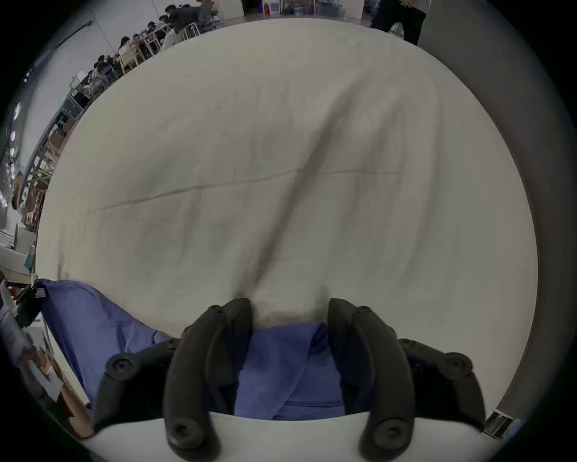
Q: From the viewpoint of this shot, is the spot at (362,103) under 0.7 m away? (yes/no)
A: Yes
